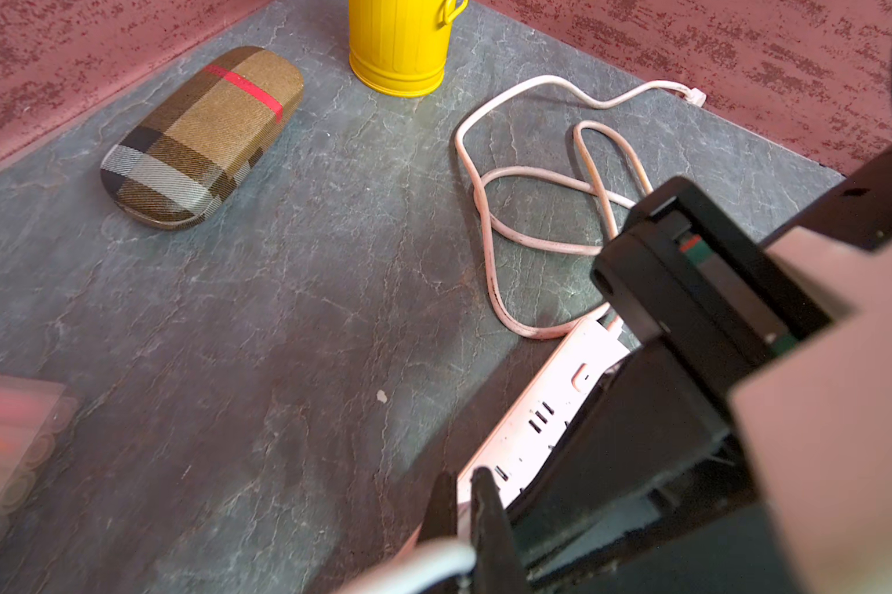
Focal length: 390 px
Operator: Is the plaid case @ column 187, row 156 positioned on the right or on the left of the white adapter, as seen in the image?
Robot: left
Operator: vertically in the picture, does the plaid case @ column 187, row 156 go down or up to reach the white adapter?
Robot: down
